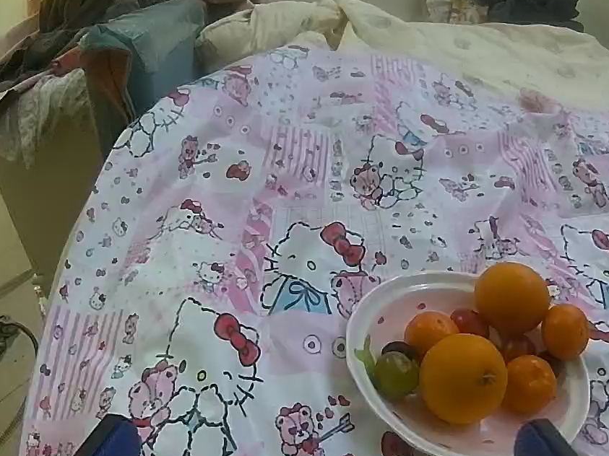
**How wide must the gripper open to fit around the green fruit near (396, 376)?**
roughly 33 mm

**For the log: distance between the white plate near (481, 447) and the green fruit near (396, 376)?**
Roughly 79 mm in a straight line.

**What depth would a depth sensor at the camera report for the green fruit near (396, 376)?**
Somewhere near 298 mm.

